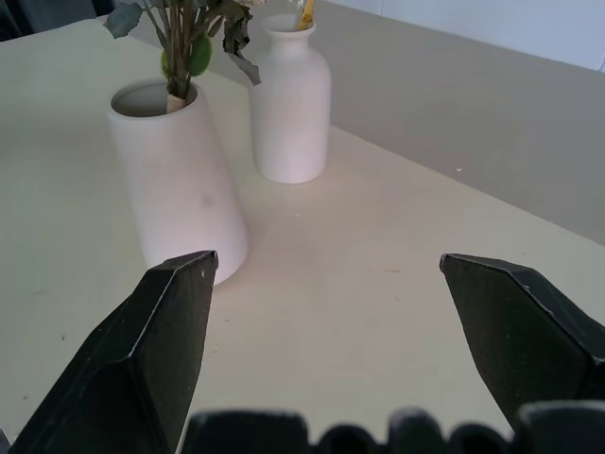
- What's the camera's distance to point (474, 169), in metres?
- 0.397 m, roughly.
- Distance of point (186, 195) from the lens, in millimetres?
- Approximately 227 mm.
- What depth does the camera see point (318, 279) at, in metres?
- Roughly 0.293 m.
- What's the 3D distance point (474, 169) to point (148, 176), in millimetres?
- About 330 mm apart.
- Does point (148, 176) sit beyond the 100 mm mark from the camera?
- yes
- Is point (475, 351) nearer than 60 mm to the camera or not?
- no
